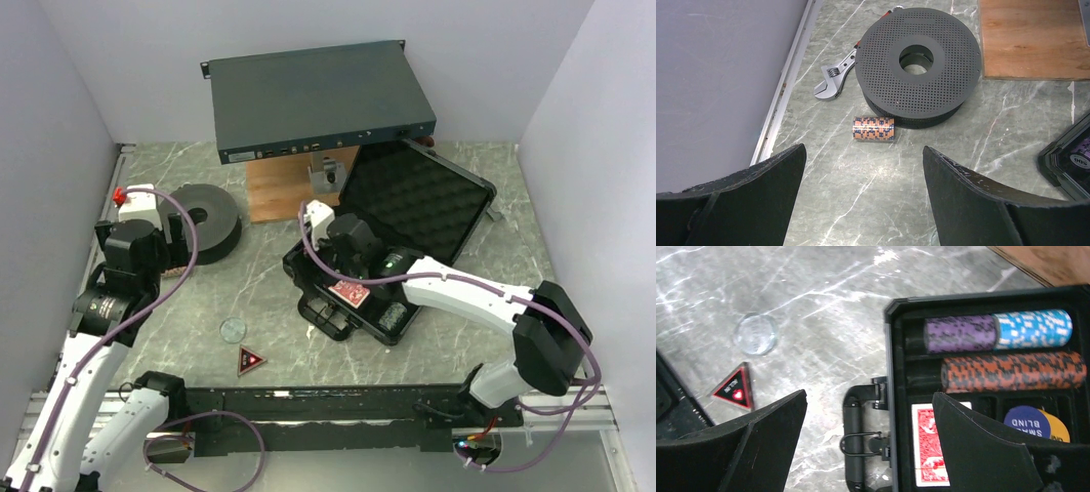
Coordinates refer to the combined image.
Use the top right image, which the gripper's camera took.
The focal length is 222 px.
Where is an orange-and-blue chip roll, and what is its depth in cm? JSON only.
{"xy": [874, 128], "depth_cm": 35.8}
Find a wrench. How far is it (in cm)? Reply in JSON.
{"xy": [835, 72], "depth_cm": 42.4}
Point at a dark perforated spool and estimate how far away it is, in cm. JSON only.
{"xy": [918, 64], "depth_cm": 41.5}
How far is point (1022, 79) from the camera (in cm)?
38.6
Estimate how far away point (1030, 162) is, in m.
0.354
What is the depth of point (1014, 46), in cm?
39.6
